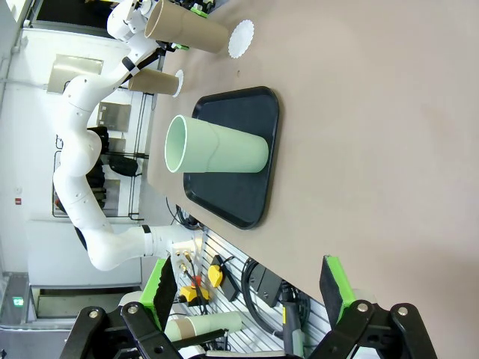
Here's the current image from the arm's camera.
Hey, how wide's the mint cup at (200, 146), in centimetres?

Best guess: 7.2 cm.

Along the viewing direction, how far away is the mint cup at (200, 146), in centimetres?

Looks like 37.7 cm.

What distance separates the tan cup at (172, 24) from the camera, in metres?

0.468 m, roughly.

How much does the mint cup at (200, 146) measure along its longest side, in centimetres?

I make the mint cup at (200, 146) about 17.0 cm.

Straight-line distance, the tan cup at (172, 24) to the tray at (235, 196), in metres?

0.378 m

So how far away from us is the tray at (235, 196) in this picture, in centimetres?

54.5 cm, roughly.

